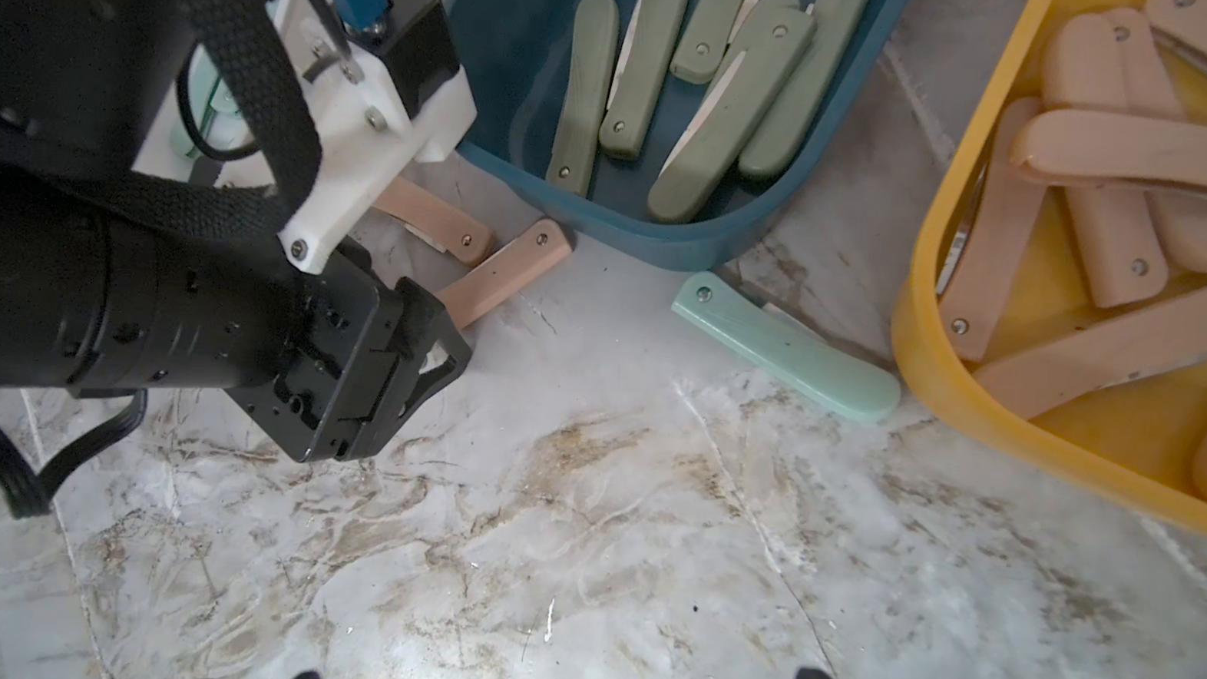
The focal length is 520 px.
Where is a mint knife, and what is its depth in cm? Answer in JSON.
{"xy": [785, 350], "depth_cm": 21.6}
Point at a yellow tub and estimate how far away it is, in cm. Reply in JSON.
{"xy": [924, 334], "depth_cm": 15.2}
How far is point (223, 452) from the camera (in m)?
0.306
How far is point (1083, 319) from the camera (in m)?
0.192
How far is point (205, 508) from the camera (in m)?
0.305
